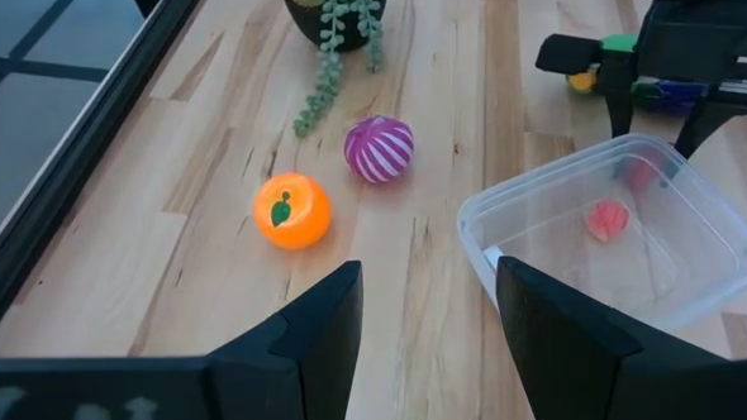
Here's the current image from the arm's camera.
> Is the striped ball sitting left or right of the fingertips?
left
> Still short of the striped ball after the jaws advance 20in straight ahead?
nope
